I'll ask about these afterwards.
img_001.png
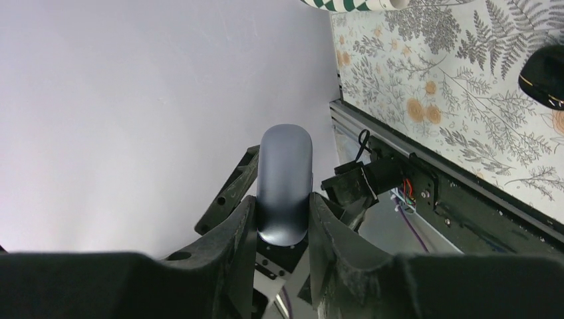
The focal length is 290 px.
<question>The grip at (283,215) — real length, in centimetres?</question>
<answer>Physically, the grip at (283,215) is about 6.1 cm in length.</answer>
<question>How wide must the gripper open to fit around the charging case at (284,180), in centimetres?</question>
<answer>The true width of the charging case at (284,180) is 2.6 cm.</answer>
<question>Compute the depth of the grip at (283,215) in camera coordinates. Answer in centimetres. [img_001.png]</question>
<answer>The grip at (283,215) has a depth from the camera of 13.6 cm.</answer>
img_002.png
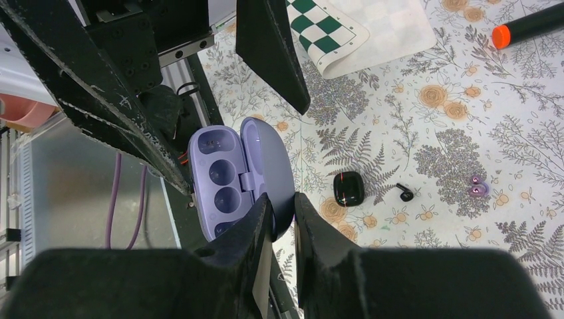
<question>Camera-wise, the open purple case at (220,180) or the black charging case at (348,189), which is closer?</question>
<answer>Measured from the camera, the closer of the open purple case at (220,180) and the black charging case at (348,189) is the open purple case.</answer>
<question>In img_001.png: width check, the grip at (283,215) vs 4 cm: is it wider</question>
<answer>no</answer>
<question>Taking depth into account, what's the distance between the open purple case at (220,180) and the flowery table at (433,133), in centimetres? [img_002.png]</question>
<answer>Measured point to point, the open purple case at (220,180) and the flowery table at (433,133) are 38.9 cm apart.</answer>
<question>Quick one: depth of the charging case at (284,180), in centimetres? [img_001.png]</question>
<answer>Measured from the camera, the charging case at (284,180) is 13.6 cm away.</answer>
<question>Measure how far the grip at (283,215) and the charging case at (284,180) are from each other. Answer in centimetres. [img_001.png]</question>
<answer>A straight line from the grip at (283,215) to the charging case at (284,180) would be 1.7 cm long.</answer>
